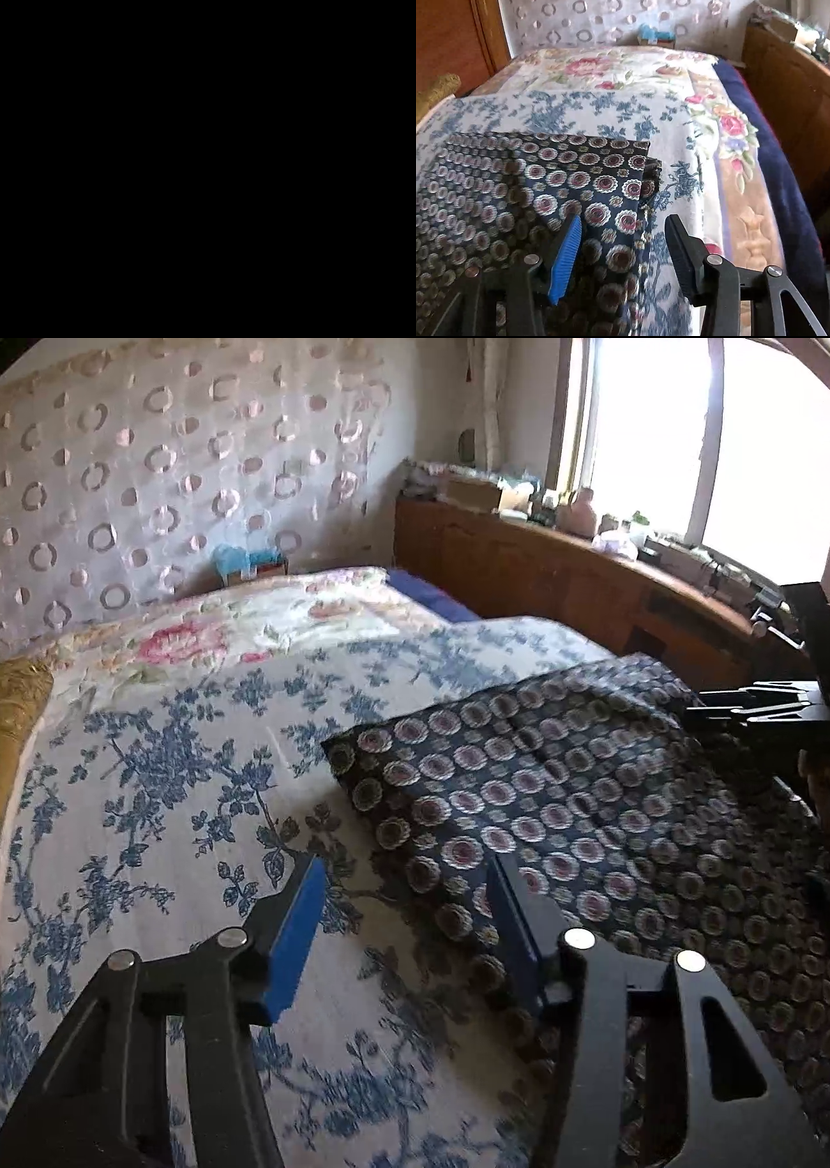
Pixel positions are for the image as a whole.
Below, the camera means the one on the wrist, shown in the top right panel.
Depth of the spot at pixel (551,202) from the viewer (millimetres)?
Approx. 170 millimetres
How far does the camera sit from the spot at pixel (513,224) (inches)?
Approx. 6.4 inches
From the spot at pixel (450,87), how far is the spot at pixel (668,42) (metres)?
Approx. 1.605 metres
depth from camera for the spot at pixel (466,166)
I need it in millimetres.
Approx. 211 millimetres
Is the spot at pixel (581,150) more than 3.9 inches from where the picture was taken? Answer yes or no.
Yes
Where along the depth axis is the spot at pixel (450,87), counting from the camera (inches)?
Approx. 14.3 inches
